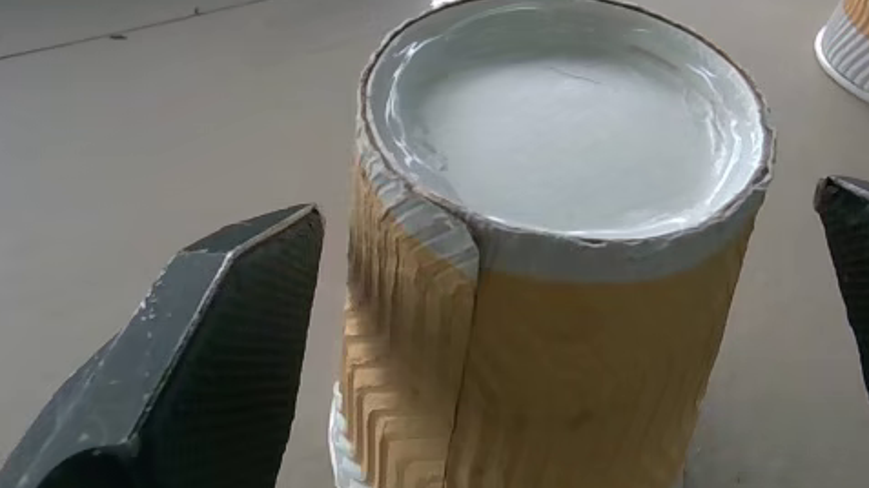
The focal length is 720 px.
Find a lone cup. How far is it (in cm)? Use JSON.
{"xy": [551, 292], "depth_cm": 8.0}
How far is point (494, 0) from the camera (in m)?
0.11
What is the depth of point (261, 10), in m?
0.24
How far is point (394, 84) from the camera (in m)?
0.10
